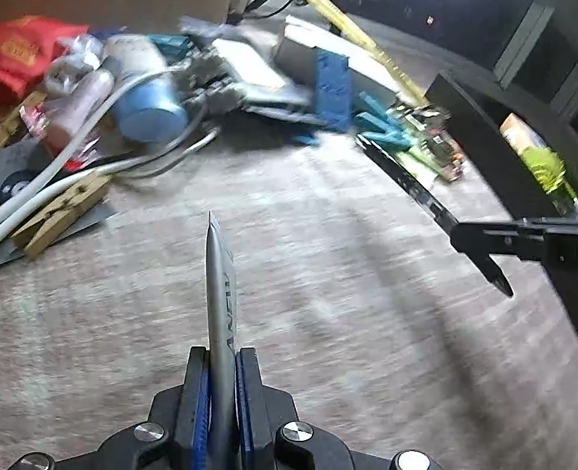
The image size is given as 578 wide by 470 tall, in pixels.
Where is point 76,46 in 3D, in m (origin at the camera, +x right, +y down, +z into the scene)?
(-0.151, -0.146, 0.221)

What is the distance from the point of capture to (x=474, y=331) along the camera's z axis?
0.229 m

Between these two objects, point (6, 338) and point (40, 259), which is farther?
point (40, 259)

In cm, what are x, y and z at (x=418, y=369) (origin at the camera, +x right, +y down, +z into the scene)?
(7.5, 7.3, 19.2)

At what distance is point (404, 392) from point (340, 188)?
0.145 meters

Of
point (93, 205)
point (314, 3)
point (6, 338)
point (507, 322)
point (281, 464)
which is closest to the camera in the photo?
point (281, 464)

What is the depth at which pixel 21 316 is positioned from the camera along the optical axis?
12.8 centimetres

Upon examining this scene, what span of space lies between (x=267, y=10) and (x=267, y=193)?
415mm

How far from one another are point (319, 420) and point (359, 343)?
0.162 feet

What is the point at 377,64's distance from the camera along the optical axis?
0.378 m

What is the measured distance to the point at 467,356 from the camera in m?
0.212

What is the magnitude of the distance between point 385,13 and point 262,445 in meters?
0.780

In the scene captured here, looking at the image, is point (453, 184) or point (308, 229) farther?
point (453, 184)

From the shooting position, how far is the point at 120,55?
231mm

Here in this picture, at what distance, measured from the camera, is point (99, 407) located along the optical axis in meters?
0.120

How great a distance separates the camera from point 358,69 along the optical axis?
321 millimetres

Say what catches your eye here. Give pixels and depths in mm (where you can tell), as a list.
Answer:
- flat silver sachet (223, 335)
- carpet (109, 365): 133 mm
- black bin (535, 152): 417 mm

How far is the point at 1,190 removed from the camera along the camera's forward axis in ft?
0.490
